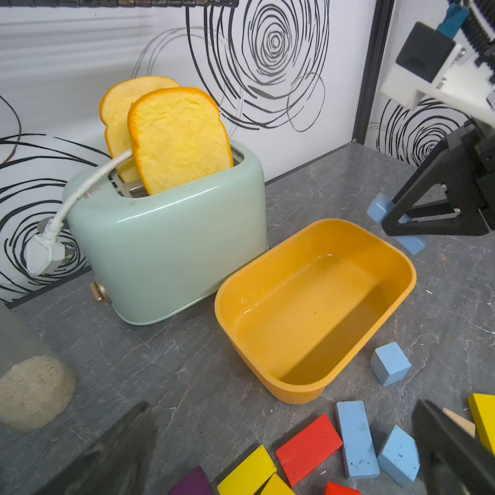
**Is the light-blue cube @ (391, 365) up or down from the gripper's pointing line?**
down

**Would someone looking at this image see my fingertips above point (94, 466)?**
yes

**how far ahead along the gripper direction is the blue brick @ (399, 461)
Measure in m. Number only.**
0.077

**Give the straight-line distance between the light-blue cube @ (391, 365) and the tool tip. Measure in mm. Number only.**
252

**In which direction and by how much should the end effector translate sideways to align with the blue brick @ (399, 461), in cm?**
right 10.3

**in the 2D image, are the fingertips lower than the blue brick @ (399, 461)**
no

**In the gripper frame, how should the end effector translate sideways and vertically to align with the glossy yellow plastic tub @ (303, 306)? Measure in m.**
right 0.028 and down 0.155

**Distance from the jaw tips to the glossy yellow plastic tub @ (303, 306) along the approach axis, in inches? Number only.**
9.9

